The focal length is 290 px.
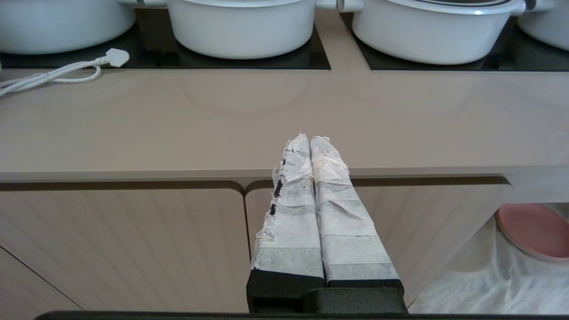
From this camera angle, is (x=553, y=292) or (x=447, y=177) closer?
(x=447, y=177)

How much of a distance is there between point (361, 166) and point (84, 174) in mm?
338

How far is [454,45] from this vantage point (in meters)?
0.546

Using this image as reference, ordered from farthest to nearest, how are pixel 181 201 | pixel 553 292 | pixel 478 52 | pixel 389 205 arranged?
1. pixel 553 292
2. pixel 478 52
3. pixel 389 205
4. pixel 181 201

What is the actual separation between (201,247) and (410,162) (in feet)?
1.105

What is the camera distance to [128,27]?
1.994ft

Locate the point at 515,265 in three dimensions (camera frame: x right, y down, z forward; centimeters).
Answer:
(60.6, 26.7, 75.4)

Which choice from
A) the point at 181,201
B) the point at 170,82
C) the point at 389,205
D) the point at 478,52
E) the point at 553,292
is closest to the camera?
the point at 181,201

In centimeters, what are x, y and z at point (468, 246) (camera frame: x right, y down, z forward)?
(49.7, 22.5, 78.0)

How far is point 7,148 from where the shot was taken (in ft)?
1.167

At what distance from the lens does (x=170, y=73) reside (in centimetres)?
50.8

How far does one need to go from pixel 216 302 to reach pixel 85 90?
488 mm

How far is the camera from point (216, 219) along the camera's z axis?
1.325 ft

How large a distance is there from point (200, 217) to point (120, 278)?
24.9 centimetres

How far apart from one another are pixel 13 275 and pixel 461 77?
88.1cm

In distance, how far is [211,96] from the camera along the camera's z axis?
0.466 meters

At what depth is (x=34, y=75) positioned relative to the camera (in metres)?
0.458

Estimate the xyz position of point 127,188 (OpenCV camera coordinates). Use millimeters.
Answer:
(-192, 29, 347)

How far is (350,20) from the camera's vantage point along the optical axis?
2.405ft

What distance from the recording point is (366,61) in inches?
22.95

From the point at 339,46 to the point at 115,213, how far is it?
0.534m

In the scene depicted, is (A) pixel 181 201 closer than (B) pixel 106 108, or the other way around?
(A) pixel 181 201
